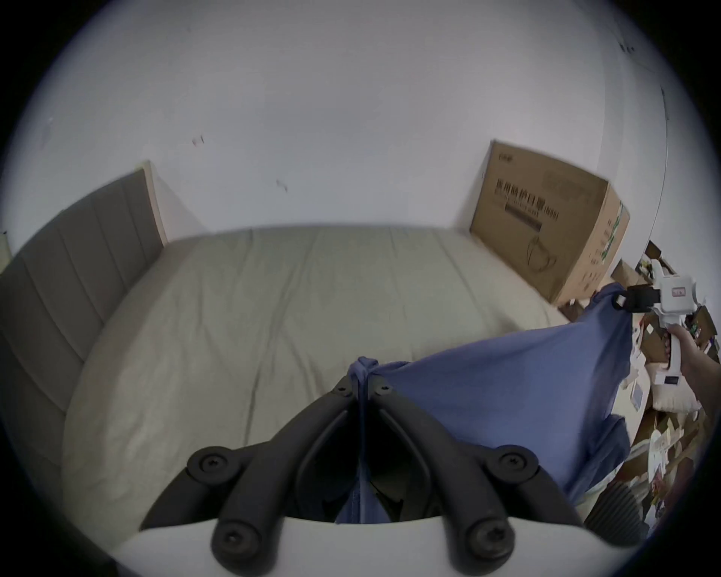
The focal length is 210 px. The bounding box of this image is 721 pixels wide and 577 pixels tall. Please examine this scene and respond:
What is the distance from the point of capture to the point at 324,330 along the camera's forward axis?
1.384ft

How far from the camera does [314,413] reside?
0.072 metres

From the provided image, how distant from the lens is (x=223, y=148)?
0.572 metres

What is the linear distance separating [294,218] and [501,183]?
0.928 metres

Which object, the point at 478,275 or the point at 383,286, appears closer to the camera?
the point at 383,286

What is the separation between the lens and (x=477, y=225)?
0.960 m

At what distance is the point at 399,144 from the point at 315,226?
481 millimetres

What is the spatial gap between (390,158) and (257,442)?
944mm

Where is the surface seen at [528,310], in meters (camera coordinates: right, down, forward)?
(0.521, 0.066, 0.531)

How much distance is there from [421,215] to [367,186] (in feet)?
0.969

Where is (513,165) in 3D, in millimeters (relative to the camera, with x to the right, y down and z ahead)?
(652, -530, 657)

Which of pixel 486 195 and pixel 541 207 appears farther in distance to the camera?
pixel 486 195

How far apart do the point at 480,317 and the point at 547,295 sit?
396mm

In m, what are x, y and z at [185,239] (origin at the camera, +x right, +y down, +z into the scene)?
(-0.757, -0.214, 0.704)

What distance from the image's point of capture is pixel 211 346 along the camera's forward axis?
1.160 feet

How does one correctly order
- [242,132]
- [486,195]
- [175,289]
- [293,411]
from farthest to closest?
1. [486,195]
2. [242,132]
3. [175,289]
4. [293,411]

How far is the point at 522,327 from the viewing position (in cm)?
47.2

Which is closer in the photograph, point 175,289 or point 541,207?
point 175,289

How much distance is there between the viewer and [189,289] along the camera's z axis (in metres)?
0.470

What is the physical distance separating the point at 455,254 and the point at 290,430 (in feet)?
2.674

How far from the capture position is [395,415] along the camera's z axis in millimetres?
70

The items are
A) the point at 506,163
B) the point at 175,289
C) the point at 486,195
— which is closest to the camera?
the point at 175,289

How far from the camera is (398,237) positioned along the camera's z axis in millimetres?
810
